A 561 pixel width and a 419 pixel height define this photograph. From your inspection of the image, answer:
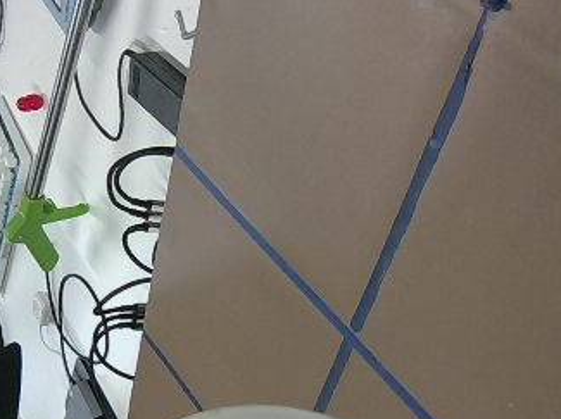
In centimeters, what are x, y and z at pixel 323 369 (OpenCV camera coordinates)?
(3.2, 12.1, 60.4)

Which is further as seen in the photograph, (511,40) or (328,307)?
(328,307)

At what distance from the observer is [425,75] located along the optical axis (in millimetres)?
461

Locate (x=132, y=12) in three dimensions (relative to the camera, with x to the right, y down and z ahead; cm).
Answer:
(-15.6, -20.6, 84.3)

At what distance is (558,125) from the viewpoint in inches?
15.91

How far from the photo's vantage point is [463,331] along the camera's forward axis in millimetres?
485

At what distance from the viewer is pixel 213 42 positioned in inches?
24.13

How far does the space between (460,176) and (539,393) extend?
128 millimetres

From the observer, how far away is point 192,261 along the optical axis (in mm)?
722

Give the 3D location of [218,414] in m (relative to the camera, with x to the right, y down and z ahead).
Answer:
(-0.014, 0.045, 0.174)

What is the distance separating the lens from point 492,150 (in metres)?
0.437

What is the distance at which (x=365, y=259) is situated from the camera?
0.538 metres

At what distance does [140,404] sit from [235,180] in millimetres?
379

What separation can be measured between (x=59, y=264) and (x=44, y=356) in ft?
0.762

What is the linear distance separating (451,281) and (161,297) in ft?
1.248

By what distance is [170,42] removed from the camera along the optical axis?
2.624 feet

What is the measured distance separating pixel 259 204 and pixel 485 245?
0.208m

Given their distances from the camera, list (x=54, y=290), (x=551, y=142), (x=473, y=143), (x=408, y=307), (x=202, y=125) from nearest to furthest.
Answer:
(x=551, y=142) < (x=473, y=143) < (x=408, y=307) < (x=202, y=125) < (x=54, y=290)

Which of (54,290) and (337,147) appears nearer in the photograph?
(337,147)

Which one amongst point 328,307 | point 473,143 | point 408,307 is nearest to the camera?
point 473,143

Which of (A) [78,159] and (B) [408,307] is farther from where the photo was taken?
(A) [78,159]

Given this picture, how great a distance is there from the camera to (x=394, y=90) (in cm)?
48.3

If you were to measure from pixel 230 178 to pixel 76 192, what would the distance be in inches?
19.69
